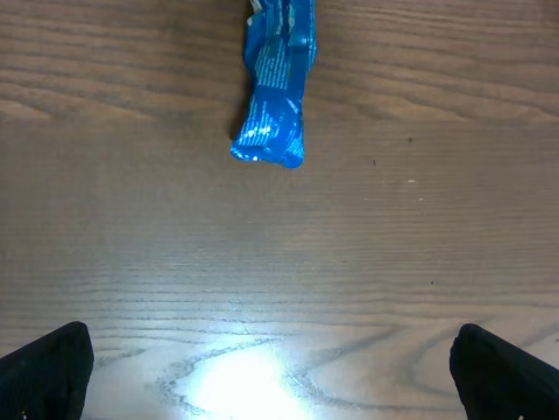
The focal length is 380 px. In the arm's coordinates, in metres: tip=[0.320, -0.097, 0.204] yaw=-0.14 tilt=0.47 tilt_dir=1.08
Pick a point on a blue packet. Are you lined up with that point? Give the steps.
Blue packet: pixel (281, 50)
Going straight down, the gripper lands at: (223, 247)
Error right in the picture ≈ 0.040 m
Error up in the picture ≈ 0.149 m
Picture right, in the arm's axes = (cos(yaw), sin(yaw)) = (cos(-0.14), sin(-0.14)) = (0.990, -0.140)
Picture up, in the arm's axes = (-sin(yaw), cos(yaw)) = (0.140, 0.990)
Move = error right · picture right + error up · picture up = 0.040 · (0.990, -0.140) + 0.149 · (0.140, 0.990) = (0.060, 0.142) m
Target = tip + move = (0.320, -0.097) + (0.060, 0.142) = (0.380, 0.045) m
Distance to move = √(0.060² + 0.142²) = 0.154 m
Lined up (within 0.02 m)? 0.154 ≥ 0.02, so no
